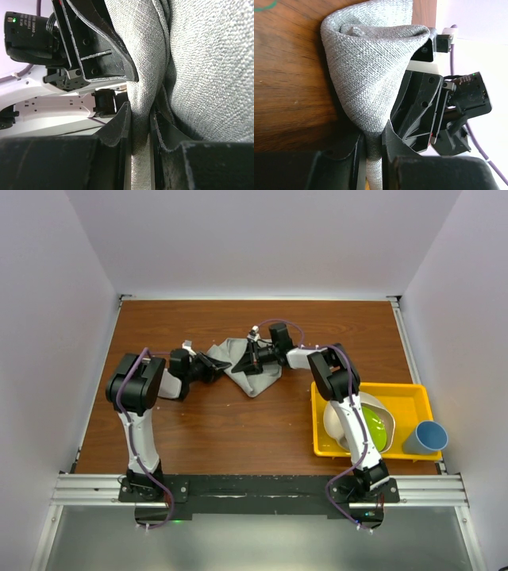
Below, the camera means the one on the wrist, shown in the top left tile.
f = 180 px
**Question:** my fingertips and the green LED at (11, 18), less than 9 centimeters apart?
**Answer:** no

